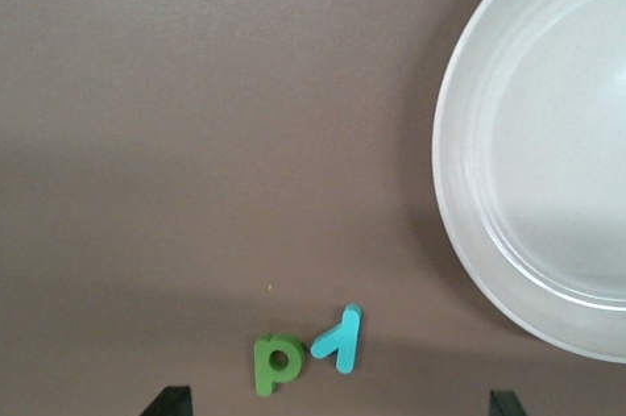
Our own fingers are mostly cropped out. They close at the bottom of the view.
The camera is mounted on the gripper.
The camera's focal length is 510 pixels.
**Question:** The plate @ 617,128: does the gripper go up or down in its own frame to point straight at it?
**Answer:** up

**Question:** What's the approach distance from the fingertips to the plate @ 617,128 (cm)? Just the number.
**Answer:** 7.7

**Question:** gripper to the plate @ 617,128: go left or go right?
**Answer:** right

